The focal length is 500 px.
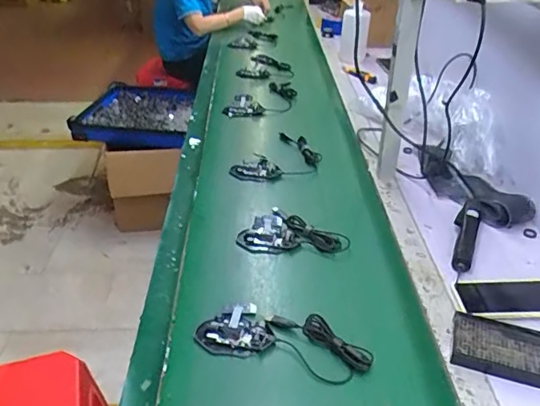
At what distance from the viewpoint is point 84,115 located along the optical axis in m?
1.920

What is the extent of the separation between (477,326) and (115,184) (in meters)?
1.382

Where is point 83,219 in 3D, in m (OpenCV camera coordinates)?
(-0.786, 0.069, 2.118)

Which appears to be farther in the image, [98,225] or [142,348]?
[98,225]

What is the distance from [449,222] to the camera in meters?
0.975

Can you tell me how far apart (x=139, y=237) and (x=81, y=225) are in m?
0.312

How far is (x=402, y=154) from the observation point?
47.70 inches

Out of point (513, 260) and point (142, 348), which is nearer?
point (142, 348)

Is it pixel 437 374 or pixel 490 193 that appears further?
pixel 490 193

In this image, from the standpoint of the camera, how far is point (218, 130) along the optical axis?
4.349 ft

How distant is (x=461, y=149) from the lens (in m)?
1.126

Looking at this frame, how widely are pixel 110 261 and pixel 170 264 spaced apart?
1089 mm

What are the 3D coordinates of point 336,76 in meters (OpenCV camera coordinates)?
(0.217, -0.413, 1.644)

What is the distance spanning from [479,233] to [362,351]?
369 millimetres

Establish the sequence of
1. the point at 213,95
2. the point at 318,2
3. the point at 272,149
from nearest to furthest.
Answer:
the point at 272,149 < the point at 213,95 < the point at 318,2

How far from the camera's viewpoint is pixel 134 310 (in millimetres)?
1684

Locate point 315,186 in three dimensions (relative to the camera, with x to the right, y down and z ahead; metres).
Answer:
(0.097, -0.035, 1.080)

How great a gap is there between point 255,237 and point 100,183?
4.833 feet

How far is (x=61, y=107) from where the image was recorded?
104.49 inches

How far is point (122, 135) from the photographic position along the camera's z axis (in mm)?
1880

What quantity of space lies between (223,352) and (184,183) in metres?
0.473

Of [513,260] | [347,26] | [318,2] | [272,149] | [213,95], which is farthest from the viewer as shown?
[318,2]

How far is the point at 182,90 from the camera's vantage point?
2.074m
